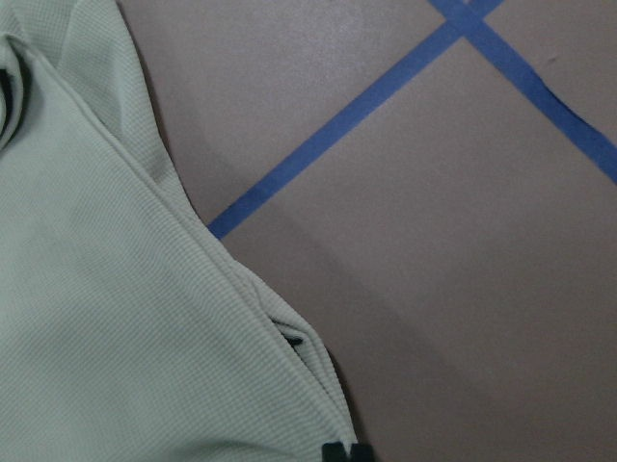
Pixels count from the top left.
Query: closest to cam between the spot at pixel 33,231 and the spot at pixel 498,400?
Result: spot at pixel 498,400
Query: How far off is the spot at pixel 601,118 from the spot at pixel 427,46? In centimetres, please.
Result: 7.5
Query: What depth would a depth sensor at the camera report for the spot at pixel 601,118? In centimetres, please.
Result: 17.2
